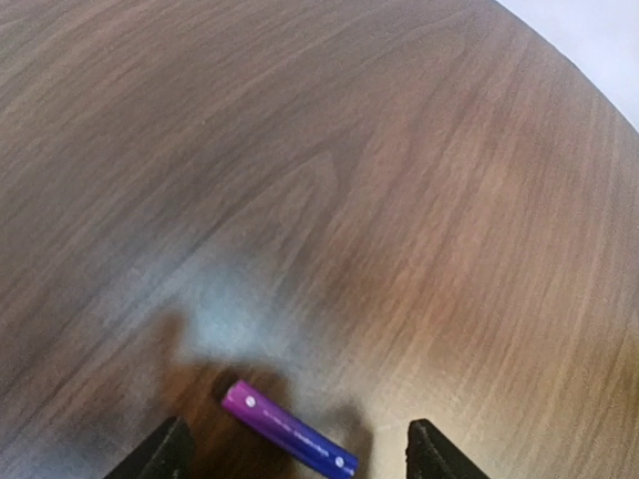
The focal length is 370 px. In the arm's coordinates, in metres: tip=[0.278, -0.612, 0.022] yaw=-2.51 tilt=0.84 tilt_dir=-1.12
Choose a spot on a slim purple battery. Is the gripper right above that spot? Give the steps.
Slim purple battery: at (289, 432)
Going straight down, the gripper lands at: (296, 439)
Offset right in the picture ≈ -0.002 m
Offset up in the picture ≈ 0.002 m
Picture right, in the arm's axes = (cos(yaw), sin(yaw)) = (cos(-2.51), sin(-2.51)) = (-0.807, -0.590)
Picture up, in the arm's axes = (-sin(yaw), cos(yaw)) = (0.590, -0.807)
Move = offset right × picture right + offset up × picture up = -0.002 × (-0.807, -0.590) + 0.002 × (0.590, -0.807) = (0.003, 0.000) m
Target = tip + move = (0.278, -0.612) + (0.003, 0.000) = (0.281, -0.612) m
Length of the move = √(0.003² + 0.000²) = 0.003 m
Lined up (within 0.02 m)? 0.003 < 0.02, so yes
